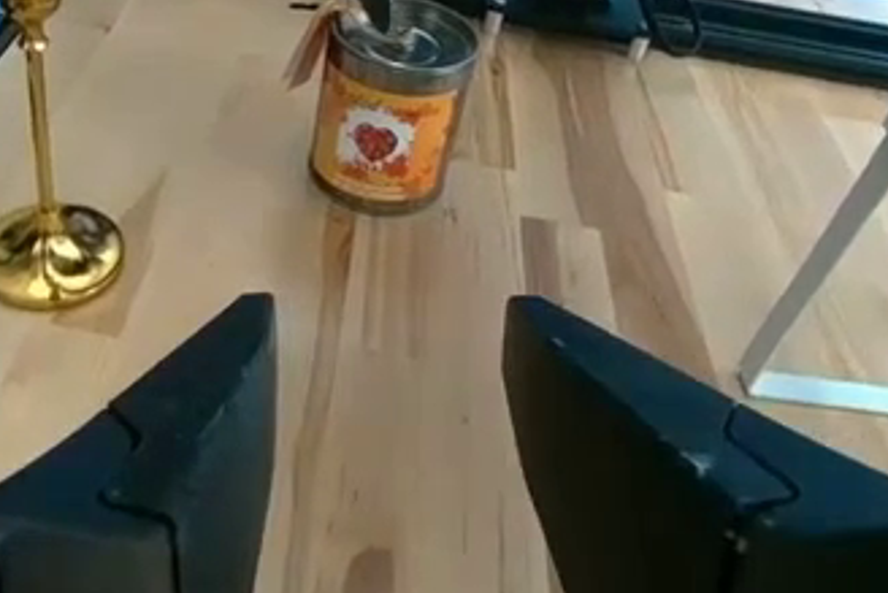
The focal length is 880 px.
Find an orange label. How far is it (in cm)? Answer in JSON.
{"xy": [380, 144], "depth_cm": 43.7}
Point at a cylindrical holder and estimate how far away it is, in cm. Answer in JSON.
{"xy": [50, 258], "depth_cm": 39.4}
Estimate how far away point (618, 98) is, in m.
0.590
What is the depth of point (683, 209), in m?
0.503
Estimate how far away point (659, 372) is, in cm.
8.1
